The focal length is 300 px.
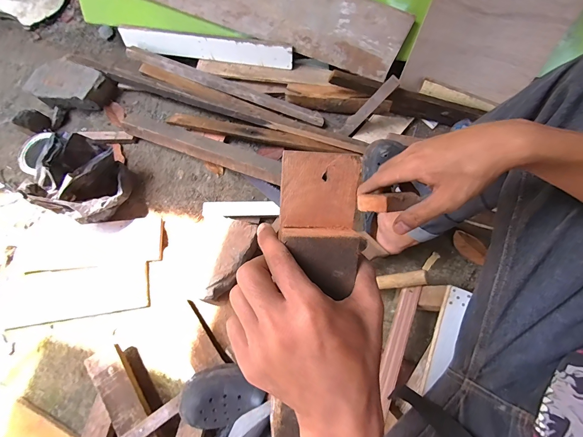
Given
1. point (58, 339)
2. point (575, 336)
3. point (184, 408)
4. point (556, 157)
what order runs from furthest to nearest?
point (58, 339), point (184, 408), point (575, 336), point (556, 157)

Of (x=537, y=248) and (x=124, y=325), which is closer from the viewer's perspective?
(x=537, y=248)

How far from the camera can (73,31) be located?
0.977 meters

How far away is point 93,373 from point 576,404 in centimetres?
76.8

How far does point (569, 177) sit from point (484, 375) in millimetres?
253

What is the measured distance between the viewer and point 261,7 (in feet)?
2.587

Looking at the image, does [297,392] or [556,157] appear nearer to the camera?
[297,392]

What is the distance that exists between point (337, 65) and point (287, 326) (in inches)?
32.67

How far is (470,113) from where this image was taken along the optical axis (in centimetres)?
80.1

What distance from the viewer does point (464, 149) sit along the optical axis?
0.913 feet

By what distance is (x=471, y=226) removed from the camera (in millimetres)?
767

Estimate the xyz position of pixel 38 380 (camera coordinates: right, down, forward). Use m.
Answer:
(-0.580, 0.372, 0.696)

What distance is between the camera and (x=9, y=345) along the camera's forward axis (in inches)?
28.27

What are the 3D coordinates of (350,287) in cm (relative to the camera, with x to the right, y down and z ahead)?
(4.6, 5.4, 23.7)

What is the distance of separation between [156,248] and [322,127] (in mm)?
555

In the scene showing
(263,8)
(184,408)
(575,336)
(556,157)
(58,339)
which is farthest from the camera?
(263,8)

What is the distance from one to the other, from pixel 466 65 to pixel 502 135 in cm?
67.4

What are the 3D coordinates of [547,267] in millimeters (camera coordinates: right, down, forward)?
(308, 59, 365)

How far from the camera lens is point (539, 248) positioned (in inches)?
14.30

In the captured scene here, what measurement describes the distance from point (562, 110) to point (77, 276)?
38.54 inches

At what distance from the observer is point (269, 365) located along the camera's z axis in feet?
0.645

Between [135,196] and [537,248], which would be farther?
[135,196]

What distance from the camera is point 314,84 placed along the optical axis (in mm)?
861
